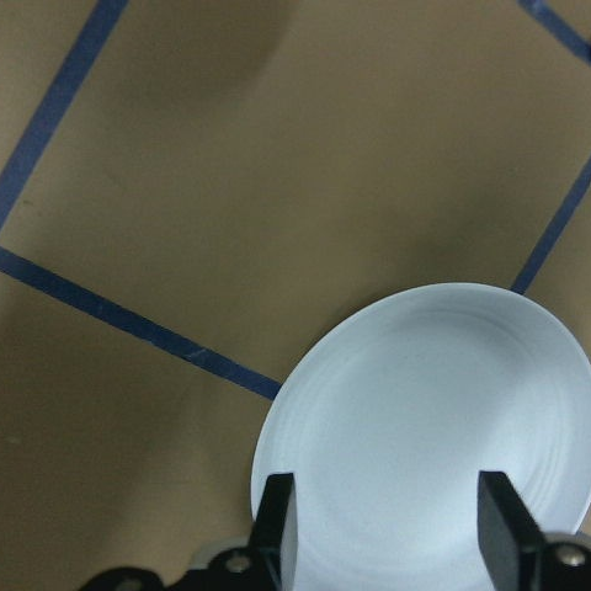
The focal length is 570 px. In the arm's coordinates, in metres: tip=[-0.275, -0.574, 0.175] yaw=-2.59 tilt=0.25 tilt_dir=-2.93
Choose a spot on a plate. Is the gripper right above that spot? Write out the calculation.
Plate: at (437, 419)
Going straight down, the gripper lands at: (292, 343)
Error right in the image ~ 0.085 m
Error up in the image ~ -0.051 m
Image right, in the arm's axes = (cos(yaw), sin(yaw)) = (cos(-2.59), sin(-2.59)) = (-0.852, -0.524)
Image up, in the arm's axes = (-sin(yaw), cos(yaw)) = (0.524, -0.852)
Move = error right * image right + error up * image up = 0.085 * (-0.852, -0.524) + (-0.051) * (0.524, -0.852) = (-0.099, -0.001) m
Target = tip + move = (-0.275, -0.574) + (-0.099, -0.001) = (-0.374, -0.575) m
Length of the move = sqrt((-0.099)**2 + (-0.001)**2) = 0.099 m
Lined up (within 0.02 m)? 0.099 >= 0.02, so no
